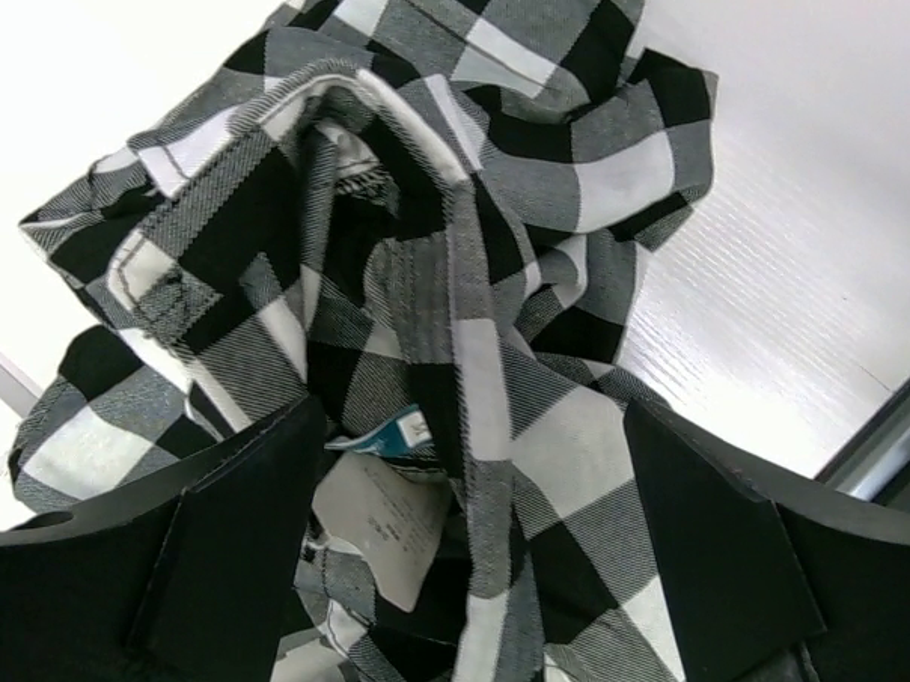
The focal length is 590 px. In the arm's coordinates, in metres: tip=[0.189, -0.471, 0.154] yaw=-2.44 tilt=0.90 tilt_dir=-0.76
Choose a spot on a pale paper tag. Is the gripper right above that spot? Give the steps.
Pale paper tag: pixel (384, 538)
Going straight down, the gripper lands at: (482, 411)
Offset right in the image: about -0.033 m
Offset up in the image: about -0.043 m
Image right, in the arm's axes = (cos(yaw), sin(yaw)) = (cos(-2.44), sin(-2.44)) = (-0.764, -0.645)
Image up, in the arm's axes = (-sin(yaw), cos(yaw)) = (0.645, -0.764)
Move = offset right * image right + offset up * image up = -0.033 * (-0.764, -0.645) + (-0.043) * (0.645, -0.764) = (-0.003, 0.054) m
Goal = tip + move = (0.189, -0.471) + (-0.003, 0.054) = (0.186, -0.417) m
Distance to move = sqrt((-0.003)^2 + 0.054^2) = 0.054 m
Lined up (within 0.02 m)? 0.054 >= 0.02, so no
